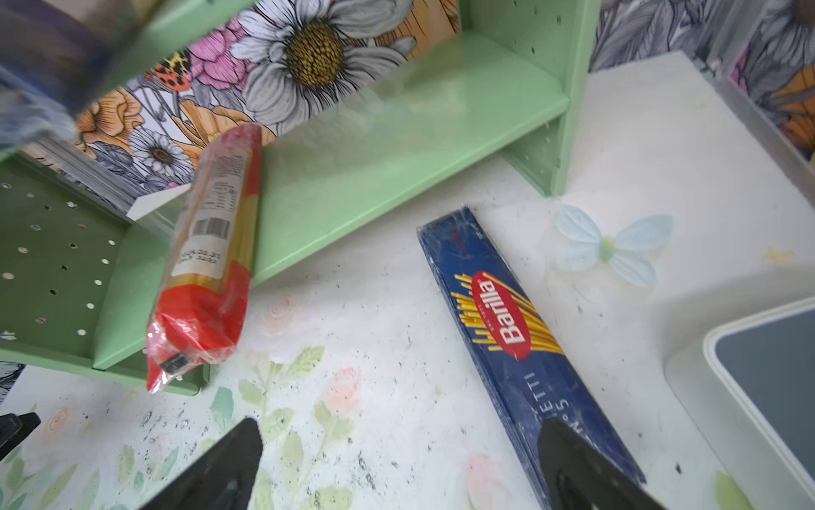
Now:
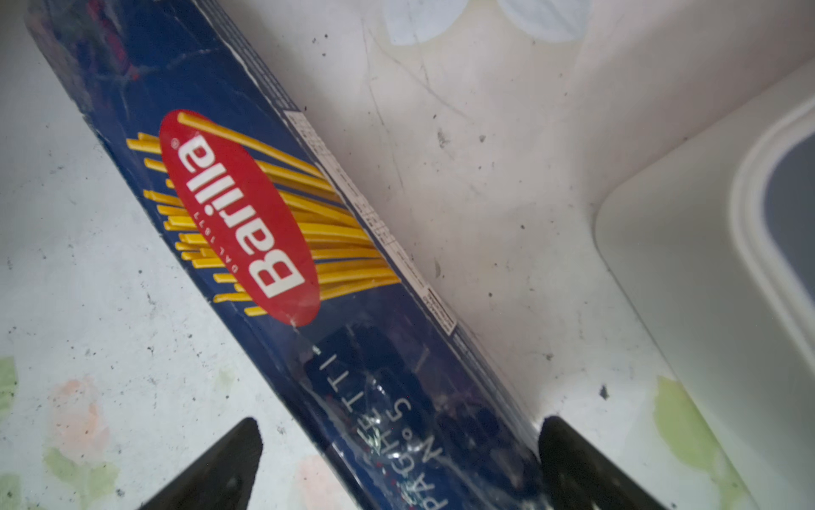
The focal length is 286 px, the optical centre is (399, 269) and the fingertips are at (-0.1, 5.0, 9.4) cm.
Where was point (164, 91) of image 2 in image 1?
[479, 265]
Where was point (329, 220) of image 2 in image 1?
[535, 322]
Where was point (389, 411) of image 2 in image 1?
[557, 404]
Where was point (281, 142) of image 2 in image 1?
[518, 291]
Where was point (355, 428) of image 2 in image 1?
[541, 405]
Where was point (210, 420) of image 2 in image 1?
[421, 412]
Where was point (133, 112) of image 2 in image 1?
[463, 267]
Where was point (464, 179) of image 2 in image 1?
[591, 329]
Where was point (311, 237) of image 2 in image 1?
[528, 325]
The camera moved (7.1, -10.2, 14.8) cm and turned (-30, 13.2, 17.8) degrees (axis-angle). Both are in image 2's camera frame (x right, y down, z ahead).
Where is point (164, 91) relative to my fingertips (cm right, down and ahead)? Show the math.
Same point in image 1: (479, 265)
Lens distortion: small
Corrected for the turn = (479, 265) rotated by (30, -13.2, -17.8) degrees = (387, 85)
Parallax in x = 387 − 164 = 223 px
Pixels from centre = 387 − 399 = -12 px
Depth = (focal length × move right − pixels from centre × move ahead) ÷ parallax = (286 × 7.1 − (-12) × 14.8) ÷ 223 = (2030.6 − (-177.6)) ÷ 223 = 2208.2 ÷ 223 = 9.9 cm
Right of the camera ≈ -8.1 cm
Down from the camera ≈ -5.8 cm
From the fingertips = (right, down, depth) − fingertips = (-8.1, -5.8, 9.9) − (-0.1, 5.0, 9.4) = (-8.0, -10.8, 0.5) cm
Between the fingers? no
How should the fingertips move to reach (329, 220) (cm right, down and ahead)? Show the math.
Same point in image 1: (535, 322)
Lens distortion: small
Corrected for the turn = (535, 322) rotated by (30, -13.2, -17.8) degrees = (453, 136)
Parallax in x = 453 − 329 = 124 px
Pixels from centre = 453 − 399 = 54 px
Depth = (focal length × move right − pixels from centre × move ahead) ÷ parallax = (286 × 7.1 − 54 × 14.8) ÷ 124 = (2030.6 − 799.2) ÷ 124 = 1231.4 ÷ 124 = 9.9 cm
Right of the camera = (x − centre x) × depth ÷ focal length = (329 − 399) × 9.9 ÷ 286 = -2.4 cm
Down from the camera = (y − centre y) × depth ÷ focal length = (220 − 269) × 9.9 ÷ 286 = -1.7 cm
From the fingertips = (right, down, depth) − fingertips = (-2.4, -1.7, 9.9) − (-0.1, 5.0, 9.4) = (-2.3, -6.7, 0.5) cm
Between the fingers? no
